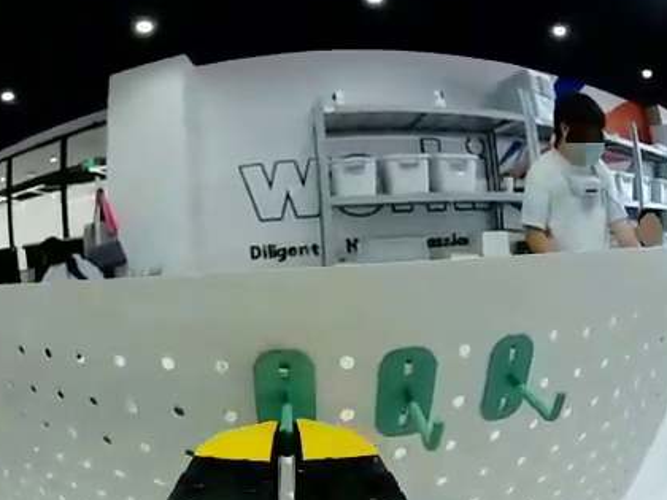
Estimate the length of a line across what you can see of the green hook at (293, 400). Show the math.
Real span ≈ 2.4 cm
Edges: (256, 400), (315, 400)
Apparent span = 315 − 256 = 59 px
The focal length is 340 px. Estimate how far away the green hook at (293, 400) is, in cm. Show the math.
Depth = focal length × real span / apparent span = 340 × 2.4 / 59 = 13.8 cm
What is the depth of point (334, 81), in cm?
240.9
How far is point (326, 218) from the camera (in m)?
2.021
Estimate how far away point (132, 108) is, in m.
2.250
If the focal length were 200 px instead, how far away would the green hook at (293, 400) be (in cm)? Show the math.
Depth = focal length × real span / apparent span = 200 × 2.4 / 59 = 8.1 cm
